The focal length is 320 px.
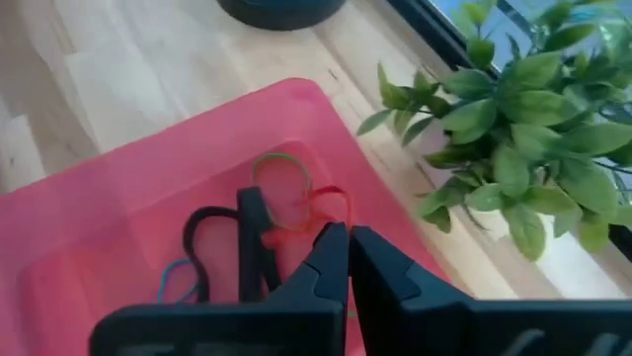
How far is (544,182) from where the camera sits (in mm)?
155

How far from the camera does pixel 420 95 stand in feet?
0.674

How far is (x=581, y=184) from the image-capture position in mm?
136

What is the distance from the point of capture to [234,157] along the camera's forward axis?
0.263 m

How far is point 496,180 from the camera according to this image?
0.160 meters

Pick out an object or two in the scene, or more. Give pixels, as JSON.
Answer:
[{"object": "thin red rubber band", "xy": [277, 240]}]

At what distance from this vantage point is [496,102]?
0.140m

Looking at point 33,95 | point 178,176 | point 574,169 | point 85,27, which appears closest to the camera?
point 574,169

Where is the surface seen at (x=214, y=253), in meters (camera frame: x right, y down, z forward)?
(-0.078, 0.055, 0.235)

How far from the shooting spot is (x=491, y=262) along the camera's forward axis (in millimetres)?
244

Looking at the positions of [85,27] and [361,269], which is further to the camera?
[85,27]

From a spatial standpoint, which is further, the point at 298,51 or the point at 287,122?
the point at 298,51

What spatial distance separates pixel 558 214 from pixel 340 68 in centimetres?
22.5

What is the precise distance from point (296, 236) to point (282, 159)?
6.6cm

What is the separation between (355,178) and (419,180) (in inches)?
2.07

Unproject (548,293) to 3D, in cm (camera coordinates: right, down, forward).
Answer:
(16.9, 8.5, 23.6)

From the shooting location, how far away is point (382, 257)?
78 millimetres

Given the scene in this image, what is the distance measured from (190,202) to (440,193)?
0.604ft
